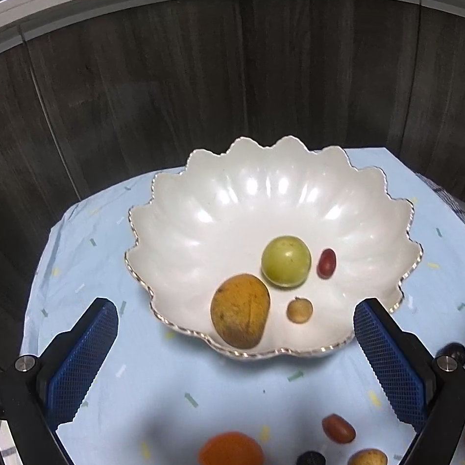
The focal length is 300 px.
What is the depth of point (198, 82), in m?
0.567
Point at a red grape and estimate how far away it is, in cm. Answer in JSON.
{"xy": [326, 263], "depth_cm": 28.6}
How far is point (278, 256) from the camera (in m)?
0.268
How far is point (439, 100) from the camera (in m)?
0.367
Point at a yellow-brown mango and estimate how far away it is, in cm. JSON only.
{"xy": [239, 317], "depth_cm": 22.1}
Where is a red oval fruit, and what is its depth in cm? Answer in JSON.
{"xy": [338, 428], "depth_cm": 17.6}
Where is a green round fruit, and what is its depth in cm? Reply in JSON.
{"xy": [286, 261], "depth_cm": 26.6}
